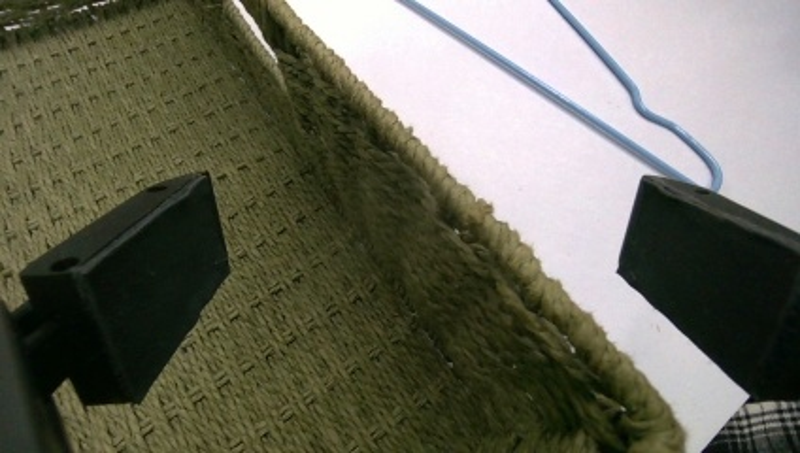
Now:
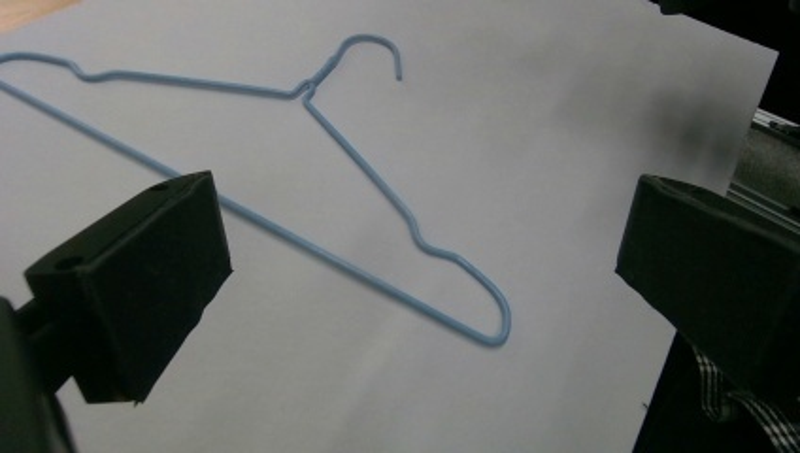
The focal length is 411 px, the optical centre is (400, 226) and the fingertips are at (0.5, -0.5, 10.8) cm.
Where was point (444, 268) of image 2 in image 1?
[661, 133]
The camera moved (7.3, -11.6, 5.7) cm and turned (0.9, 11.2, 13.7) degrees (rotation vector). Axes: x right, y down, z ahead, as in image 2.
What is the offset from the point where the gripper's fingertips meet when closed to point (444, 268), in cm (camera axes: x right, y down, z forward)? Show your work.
Same point in image 1: (661, 133)
Lens distortion: small
With the camera's turn undone = (661, 133) rotated by (-0.9, -11.2, -13.7) degrees = (535, 103)
Shift in y = 103 - 268 = -165 px
Pixels from centre = 103 - 226 = -123 px
Depth = (focal length · move down - pixels from centre · move ahead) / shift = (411 · (-11.6) - (-123) · 5.7) / (-165) = (-4767.6 - (-701.1)) / (-165) = -4066.5 / (-165) = 24.6 cm
Right of the camera = (x - centre x) · depth / focal length = (444 - 400) · 24.6 / 411 = 2.6 cm
Down from the camera = (y - centre y) · depth / focal length = (268 - 226) · 24.6 / 411 = 2.5 cm
From the fingertips = (right, down, depth) - fingertips = (2.6, 2.5, 24.6) - (0.5, -0.5, 10.8) = (2.1, 3.0, 13.8) cm
Between the fingers? no
